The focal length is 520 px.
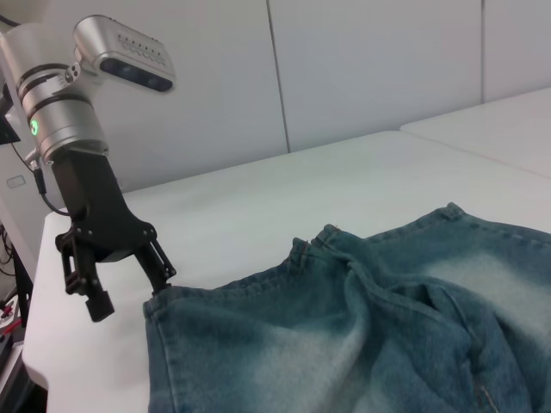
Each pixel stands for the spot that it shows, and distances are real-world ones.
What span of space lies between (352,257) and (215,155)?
1.563 ft

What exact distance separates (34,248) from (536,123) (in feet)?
2.761

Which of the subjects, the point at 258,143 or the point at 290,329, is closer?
the point at 290,329

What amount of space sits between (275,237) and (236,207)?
0.120 m

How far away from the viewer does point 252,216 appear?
25.25 inches

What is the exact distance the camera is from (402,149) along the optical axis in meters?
0.805

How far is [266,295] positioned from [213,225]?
211 mm

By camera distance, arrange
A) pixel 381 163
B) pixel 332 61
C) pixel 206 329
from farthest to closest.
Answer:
pixel 332 61, pixel 381 163, pixel 206 329

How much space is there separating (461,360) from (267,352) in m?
0.130

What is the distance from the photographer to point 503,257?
0.447 m

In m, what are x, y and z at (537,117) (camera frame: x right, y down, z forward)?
(0.414, -0.147, 0.849)

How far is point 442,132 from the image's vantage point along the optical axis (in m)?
0.852

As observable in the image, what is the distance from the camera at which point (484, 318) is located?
13.52 inches

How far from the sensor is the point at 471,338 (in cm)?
33.3

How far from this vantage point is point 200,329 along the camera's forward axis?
0.405 meters

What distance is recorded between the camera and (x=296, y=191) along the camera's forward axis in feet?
2.295

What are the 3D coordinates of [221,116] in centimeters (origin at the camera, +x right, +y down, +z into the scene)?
(-9.5, -14.9, 84.5)

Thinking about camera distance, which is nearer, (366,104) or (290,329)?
(290,329)

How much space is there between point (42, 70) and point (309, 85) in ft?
1.637

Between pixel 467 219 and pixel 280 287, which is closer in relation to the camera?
pixel 280 287

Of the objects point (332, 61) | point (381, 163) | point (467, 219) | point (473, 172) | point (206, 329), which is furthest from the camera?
point (332, 61)

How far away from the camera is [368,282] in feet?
1.311

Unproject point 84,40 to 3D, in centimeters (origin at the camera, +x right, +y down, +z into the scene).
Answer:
(-15.2, -13.0, 41.0)
